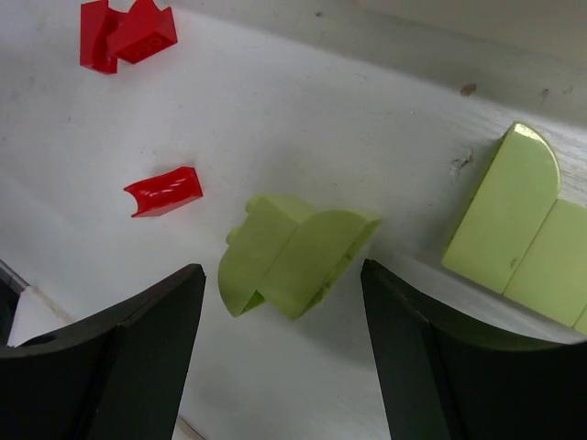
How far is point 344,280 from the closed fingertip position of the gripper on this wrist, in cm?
2.8

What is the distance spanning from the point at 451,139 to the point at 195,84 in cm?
12.3

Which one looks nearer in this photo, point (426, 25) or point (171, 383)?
point (171, 383)

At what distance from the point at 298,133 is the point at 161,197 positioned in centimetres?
7.5

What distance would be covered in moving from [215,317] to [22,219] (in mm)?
163

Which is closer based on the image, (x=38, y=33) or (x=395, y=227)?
(x=395, y=227)

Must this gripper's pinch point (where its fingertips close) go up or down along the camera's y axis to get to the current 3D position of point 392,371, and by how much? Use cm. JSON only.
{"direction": "down", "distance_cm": 2.4}

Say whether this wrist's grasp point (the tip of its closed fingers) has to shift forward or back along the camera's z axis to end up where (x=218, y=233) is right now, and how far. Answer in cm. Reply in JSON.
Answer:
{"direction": "forward", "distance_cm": 3.2}

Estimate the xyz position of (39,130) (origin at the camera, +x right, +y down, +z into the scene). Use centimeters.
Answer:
(-16.3, -5.9, 22.9)

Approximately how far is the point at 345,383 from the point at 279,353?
33mm

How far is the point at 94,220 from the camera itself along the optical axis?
0.705ft

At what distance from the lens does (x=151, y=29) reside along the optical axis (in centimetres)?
17.1

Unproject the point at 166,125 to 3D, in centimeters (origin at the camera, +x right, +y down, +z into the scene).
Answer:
(-6.8, -5.1, 18.9)

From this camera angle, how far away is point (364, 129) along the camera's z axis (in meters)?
0.149

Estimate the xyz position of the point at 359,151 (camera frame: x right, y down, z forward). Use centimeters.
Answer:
(2.7, -3.0, 15.1)

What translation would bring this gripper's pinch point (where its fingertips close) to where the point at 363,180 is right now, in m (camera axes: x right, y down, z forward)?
(0.034, -0.037, 0.002)

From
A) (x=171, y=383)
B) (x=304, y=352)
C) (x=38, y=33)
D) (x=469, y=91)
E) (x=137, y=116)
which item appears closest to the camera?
(x=171, y=383)

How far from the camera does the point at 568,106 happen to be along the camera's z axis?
4.81 inches

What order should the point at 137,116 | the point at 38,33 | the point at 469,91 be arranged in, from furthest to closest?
the point at 38,33 > the point at 137,116 > the point at 469,91

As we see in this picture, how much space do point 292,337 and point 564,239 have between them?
0.114 metres

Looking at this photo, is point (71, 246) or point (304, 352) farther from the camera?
point (71, 246)

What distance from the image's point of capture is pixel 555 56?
122 millimetres

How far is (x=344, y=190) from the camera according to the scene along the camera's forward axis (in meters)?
0.154

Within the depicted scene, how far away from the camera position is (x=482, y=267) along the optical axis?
0.356 feet

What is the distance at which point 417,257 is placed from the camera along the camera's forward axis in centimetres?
14.5

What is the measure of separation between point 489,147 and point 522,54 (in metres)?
0.033

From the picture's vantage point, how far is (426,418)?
0.254 ft
